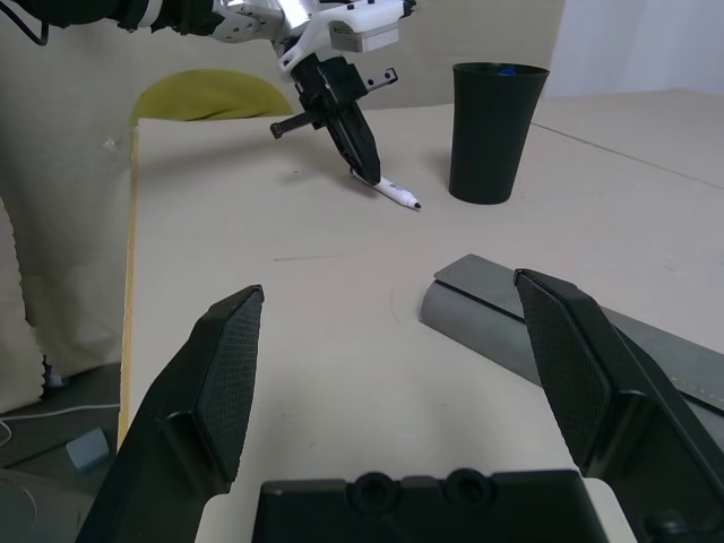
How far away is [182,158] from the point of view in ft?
1.600

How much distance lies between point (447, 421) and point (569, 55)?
141.4 cm

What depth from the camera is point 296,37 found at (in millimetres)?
384

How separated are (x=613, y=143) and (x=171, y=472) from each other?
2.207ft

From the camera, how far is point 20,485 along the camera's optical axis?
29.9cm

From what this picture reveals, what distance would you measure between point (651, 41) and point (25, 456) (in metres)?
1.793

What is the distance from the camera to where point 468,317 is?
238mm

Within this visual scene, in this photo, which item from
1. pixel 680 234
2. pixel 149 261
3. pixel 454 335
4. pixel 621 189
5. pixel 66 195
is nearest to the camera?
pixel 454 335

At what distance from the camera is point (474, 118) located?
0.372m

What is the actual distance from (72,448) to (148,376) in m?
0.933

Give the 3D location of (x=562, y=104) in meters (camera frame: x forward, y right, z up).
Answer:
(0.783, 0.366, 0.294)

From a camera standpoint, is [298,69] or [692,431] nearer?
[692,431]

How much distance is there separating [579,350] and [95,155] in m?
1.061

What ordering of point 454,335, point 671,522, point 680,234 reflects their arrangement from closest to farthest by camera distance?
point 671,522
point 454,335
point 680,234

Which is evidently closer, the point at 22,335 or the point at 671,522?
the point at 671,522

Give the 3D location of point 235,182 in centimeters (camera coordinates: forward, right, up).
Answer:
(43.7, -11.9, 8.6)

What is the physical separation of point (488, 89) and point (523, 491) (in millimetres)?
350

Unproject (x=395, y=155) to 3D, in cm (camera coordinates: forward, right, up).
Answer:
(52.4, 4.6, 13.5)

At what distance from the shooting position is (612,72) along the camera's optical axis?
49.39 inches

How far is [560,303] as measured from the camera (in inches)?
3.99

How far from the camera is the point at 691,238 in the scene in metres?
0.373

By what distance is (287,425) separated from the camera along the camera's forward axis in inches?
7.84

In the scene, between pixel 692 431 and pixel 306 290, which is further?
pixel 306 290
